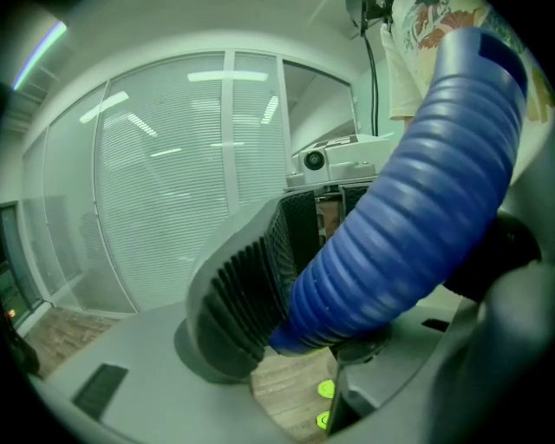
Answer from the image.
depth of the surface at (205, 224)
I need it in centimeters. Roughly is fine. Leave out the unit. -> 92
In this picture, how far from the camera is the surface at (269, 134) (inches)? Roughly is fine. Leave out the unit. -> 38
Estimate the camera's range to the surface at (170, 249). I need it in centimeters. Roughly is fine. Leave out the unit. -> 85
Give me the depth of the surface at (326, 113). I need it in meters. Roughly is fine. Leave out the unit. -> 2.27
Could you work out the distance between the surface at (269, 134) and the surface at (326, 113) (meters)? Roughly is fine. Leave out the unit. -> 2.33
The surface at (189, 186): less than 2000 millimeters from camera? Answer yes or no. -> yes
